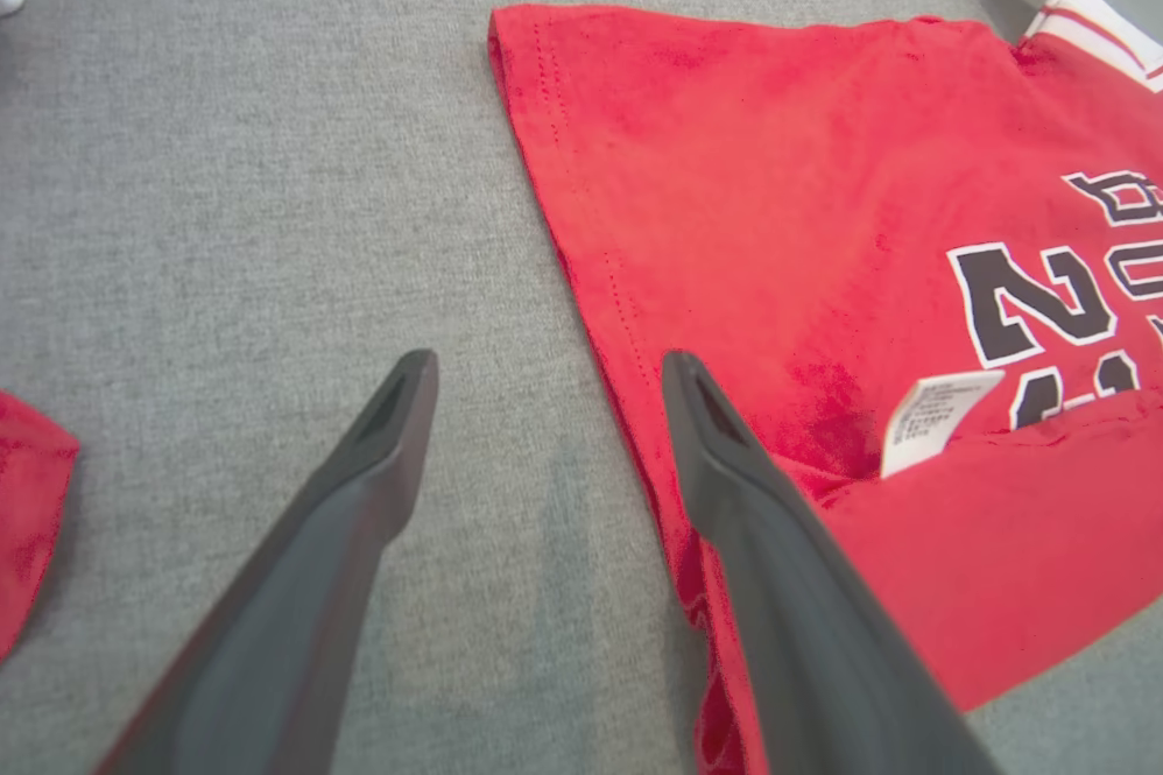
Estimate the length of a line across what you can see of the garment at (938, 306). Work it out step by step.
True size ≈ 23.3 cm
Endpoints: (855, 27), (1045, 667)
Size in the image = √((1045 − 855)² + (667 − 27)²) = 668 px
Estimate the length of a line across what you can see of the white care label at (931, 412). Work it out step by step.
True size ≈ 3.2 cm
Endpoints: (881, 473), (965, 373)
Size in the image = √((965 − 881)² + (473 − 373)²) = 131 px
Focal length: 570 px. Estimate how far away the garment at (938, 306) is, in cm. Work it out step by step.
Distance from the camera = focal length × true size ÷ size in the image = 570 × 23.3 ÷ 668 = 19.9 cm
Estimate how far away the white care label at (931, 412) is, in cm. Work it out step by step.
Distance from the camera = focal length × true size ÷ size in the image = 570 × 3.2 ÷ 131 = 13.9 cm
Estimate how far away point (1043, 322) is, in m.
0.203
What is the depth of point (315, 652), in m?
0.060
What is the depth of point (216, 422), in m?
0.132
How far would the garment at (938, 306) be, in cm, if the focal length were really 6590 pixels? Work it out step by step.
Distance from the camera = focal length × true size ÷ size in the image = 6590 × 23.3 ÷ 668 = 229.9 cm
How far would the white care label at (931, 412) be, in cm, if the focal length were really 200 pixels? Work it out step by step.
Distance from the camera = focal length × true size ÷ size in the image = 200 × 3.2 ÷ 131 = 4.9 cm
